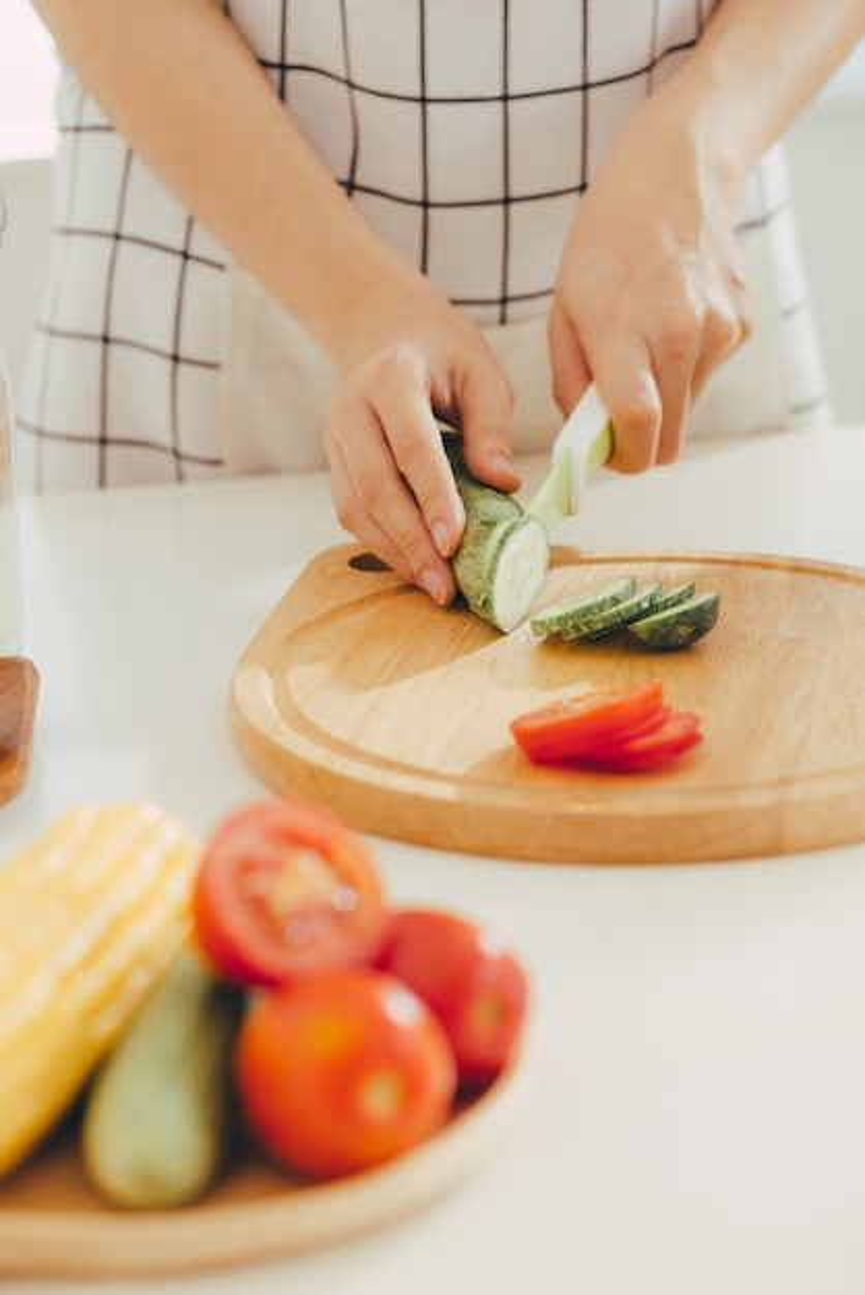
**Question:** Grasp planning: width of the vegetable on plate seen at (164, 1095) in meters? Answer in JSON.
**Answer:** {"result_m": 0.043}

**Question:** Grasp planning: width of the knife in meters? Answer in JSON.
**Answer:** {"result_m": 0.024}

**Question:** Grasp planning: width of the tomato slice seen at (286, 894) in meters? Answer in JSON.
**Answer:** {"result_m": 0.061}

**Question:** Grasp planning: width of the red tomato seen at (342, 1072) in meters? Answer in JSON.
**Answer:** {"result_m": 0.066}

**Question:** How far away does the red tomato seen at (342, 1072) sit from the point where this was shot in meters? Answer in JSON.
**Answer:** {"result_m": 0.761}

